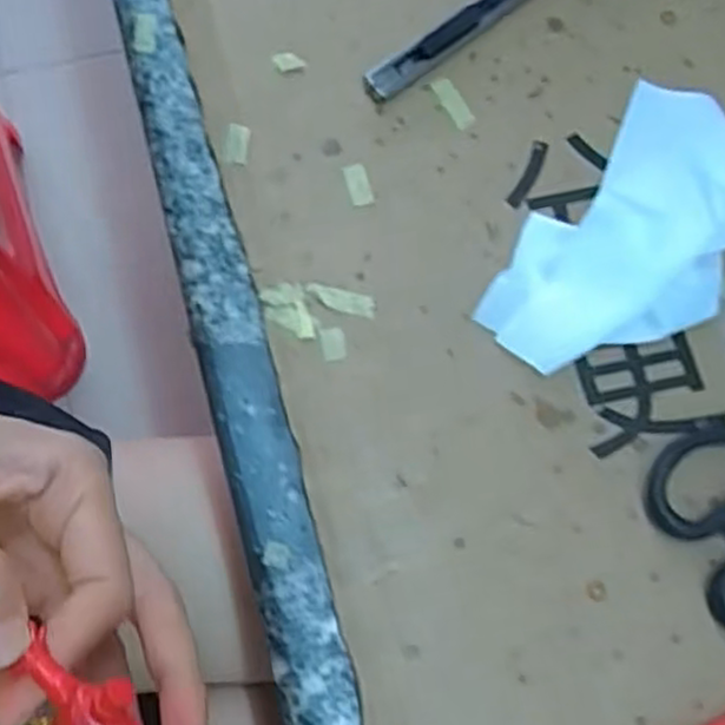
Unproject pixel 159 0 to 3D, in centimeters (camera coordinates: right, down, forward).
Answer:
(-8.1, -14.1, 33.1)

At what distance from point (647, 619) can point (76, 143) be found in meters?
1.154

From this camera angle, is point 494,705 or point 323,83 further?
point 323,83

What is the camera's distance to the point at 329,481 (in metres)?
0.280

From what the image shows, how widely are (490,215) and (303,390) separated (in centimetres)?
9.3

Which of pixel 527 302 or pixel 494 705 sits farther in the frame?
pixel 527 302

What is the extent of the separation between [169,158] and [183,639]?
0.174 metres

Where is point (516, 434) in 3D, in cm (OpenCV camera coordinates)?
(5.0, 2.4, 29.2)

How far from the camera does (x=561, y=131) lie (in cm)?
33.2

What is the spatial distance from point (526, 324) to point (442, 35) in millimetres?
115

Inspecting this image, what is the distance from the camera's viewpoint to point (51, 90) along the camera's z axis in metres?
1.187

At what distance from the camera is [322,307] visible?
29.5 cm

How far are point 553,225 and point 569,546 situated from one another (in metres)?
0.111

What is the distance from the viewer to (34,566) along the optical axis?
0.248 m

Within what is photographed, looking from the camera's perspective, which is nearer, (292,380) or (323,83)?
(292,380)

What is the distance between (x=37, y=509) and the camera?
23.4 cm

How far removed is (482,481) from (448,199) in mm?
102

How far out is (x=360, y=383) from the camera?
290 mm

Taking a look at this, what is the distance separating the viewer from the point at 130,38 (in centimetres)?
32.6

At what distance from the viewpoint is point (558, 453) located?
0.960 ft

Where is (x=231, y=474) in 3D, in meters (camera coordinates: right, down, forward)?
(-0.045, 0.038, 0.283)
